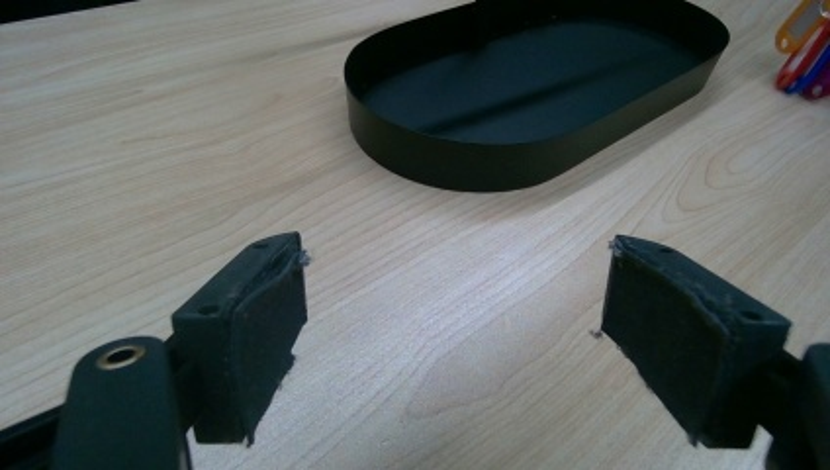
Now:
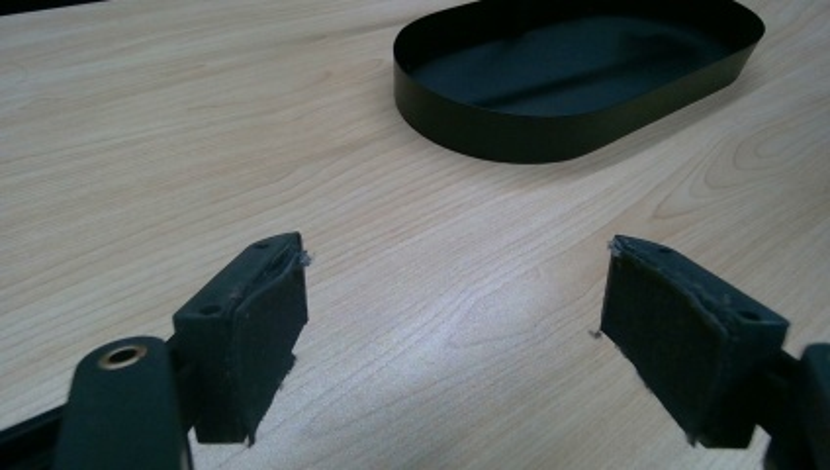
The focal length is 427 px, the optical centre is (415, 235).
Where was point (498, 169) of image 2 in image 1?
[460, 199]
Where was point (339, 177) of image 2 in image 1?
[287, 217]
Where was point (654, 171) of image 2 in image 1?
[625, 194]
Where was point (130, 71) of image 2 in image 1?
[57, 100]
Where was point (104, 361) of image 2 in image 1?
on the gripper
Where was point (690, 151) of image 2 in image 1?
[660, 170]
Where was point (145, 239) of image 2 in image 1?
[63, 305]
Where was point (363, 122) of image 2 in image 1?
[314, 151]
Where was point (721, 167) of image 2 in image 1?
[693, 186]
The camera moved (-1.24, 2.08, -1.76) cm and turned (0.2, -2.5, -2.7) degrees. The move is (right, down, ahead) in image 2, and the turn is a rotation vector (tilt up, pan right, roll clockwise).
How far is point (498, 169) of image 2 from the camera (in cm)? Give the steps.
Match in image 1: (460, 199)
Lens distortion: small
With the camera's turn undone = (460, 199) rotated by (-0.2, 2.5, 2.7) degrees = (481, 203)
Disparity in y = 203 - 169 = 34 px
Pixels from centre = 203 - 235 = -32 px
Depth = (focal length * move down - pixels from centre * move ahead) / disparity = (427 * 2.08 - (-32) * (-1.76)) / 34 = (888.16 - 56.32) / 34 = 831.84 / 34 = 24.5 cm
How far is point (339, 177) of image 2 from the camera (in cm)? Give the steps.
Match in image 1: (287, 217)
Lens distortion: small
With the camera's turn undone = (287, 217) rotated by (-0.2, 2.5, 2.7) degrees = (308, 213)
Disparity in y = 213 - 177 = 36 px
Pixels from centre = 213 - 235 = -22 px
Depth = (focal length * move down - pixels from centre * move ahead) / disparity = (427 * 2.08 - (-22) * (-1.76)) / 36 = (888.16 - 38.72) / 36 = 849.44 / 36 = 23.6 cm
